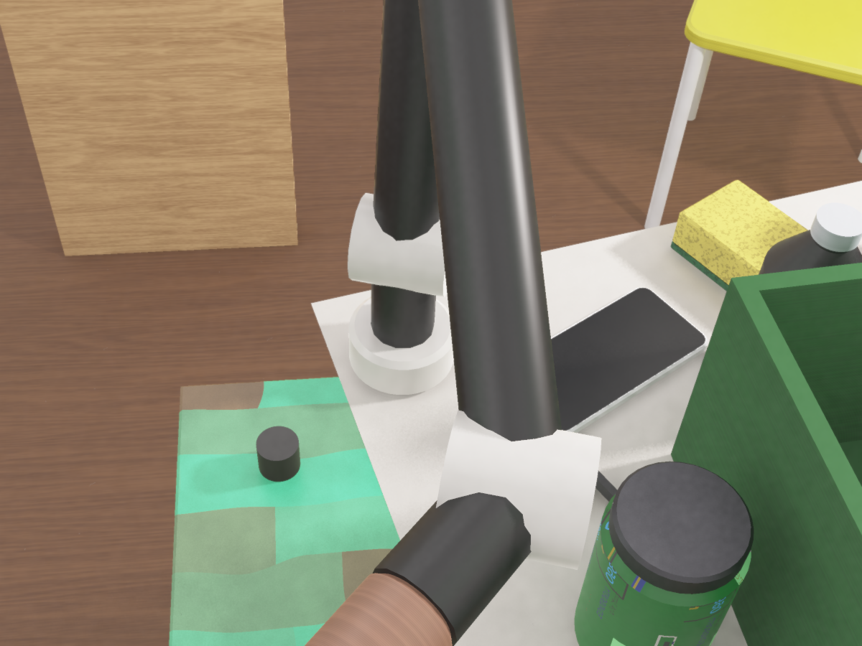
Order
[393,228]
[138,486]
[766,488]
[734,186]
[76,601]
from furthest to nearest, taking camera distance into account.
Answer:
1. [138,486]
2. [76,601]
3. [734,186]
4. [393,228]
5. [766,488]

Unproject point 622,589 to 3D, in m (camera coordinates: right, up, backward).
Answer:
(0.098, -0.136, -0.581)

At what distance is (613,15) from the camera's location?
274.5cm

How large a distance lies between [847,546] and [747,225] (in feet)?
1.209

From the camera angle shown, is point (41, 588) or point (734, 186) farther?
point (41, 588)

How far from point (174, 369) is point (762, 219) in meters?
1.308

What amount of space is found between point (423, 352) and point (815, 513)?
289 mm

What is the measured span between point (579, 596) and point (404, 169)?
277 mm

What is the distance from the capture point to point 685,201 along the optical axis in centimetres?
230.7

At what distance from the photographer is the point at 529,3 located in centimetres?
276.3

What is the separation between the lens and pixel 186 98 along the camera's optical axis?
74.47 inches

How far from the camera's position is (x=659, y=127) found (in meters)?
2.464

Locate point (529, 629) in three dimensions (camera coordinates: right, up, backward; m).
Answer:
(0.058, -0.181, -0.671)

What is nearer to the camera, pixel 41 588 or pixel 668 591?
pixel 668 591

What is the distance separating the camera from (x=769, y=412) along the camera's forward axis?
1.987 ft

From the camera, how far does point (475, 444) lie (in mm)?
461

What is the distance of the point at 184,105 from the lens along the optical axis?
1.901 metres
